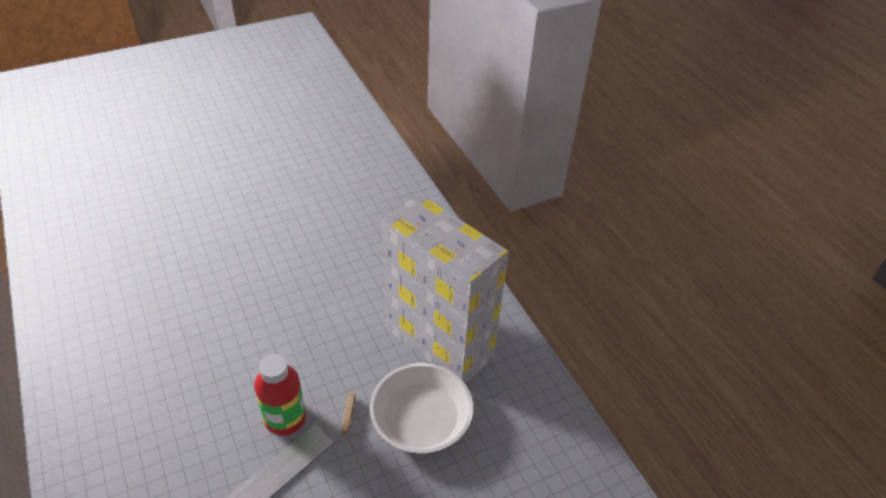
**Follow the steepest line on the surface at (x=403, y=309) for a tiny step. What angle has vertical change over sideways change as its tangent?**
approx. 90°

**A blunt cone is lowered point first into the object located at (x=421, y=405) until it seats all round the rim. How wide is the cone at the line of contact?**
approx. 114 mm

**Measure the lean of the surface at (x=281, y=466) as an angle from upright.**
approx. 90°

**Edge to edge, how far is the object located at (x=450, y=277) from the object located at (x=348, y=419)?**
approx. 102 mm

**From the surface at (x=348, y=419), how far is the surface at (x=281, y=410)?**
approx. 84 mm

